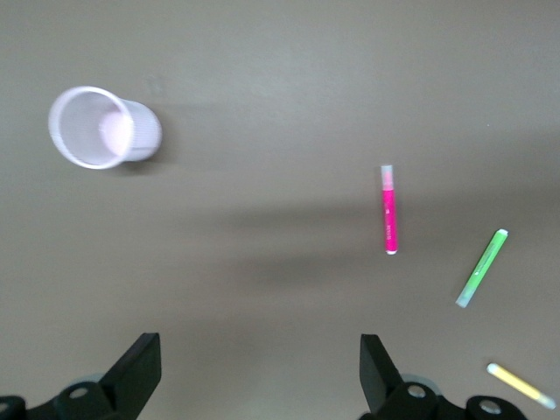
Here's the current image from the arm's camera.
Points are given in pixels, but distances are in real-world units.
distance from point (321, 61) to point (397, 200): 9 inches
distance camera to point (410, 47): 18 inches
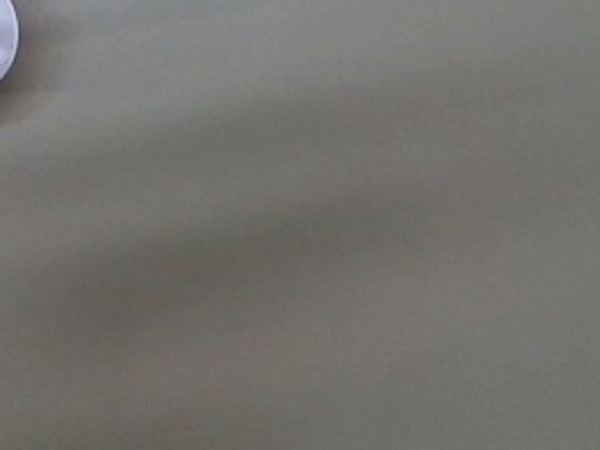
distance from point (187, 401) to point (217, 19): 10 inches
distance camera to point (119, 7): 20 inches
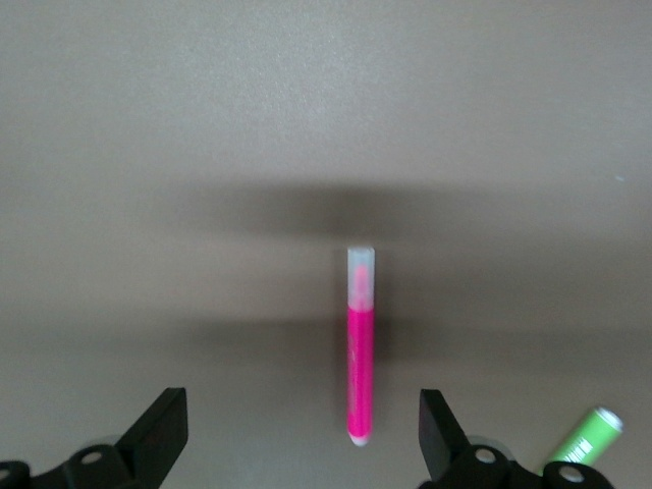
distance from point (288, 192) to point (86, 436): 9 inches
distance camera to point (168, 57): 8 inches
